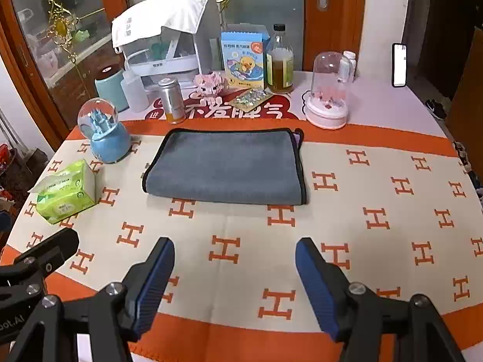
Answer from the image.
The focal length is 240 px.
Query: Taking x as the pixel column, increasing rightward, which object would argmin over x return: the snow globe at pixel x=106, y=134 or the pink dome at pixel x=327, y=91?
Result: the snow globe
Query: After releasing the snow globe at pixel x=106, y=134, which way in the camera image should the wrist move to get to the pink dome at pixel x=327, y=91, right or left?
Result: right
